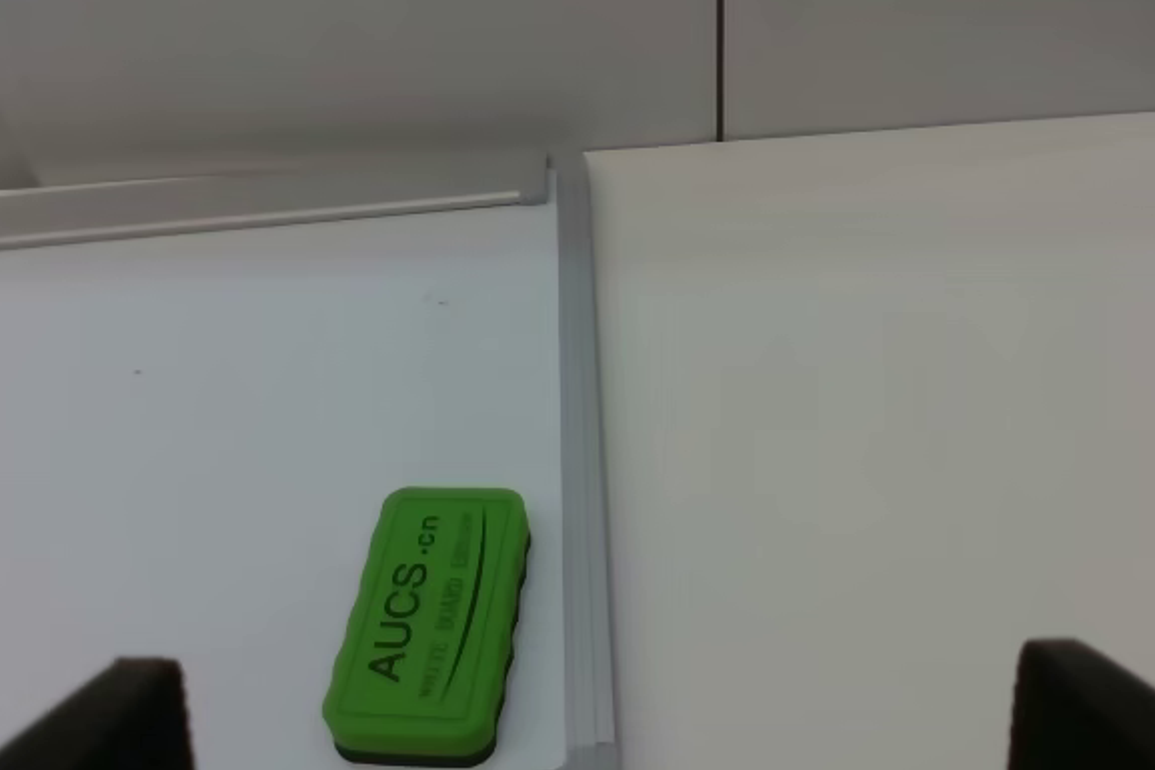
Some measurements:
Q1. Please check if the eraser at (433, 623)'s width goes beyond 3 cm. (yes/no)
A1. Yes

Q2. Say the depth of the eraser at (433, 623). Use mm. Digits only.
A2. 423

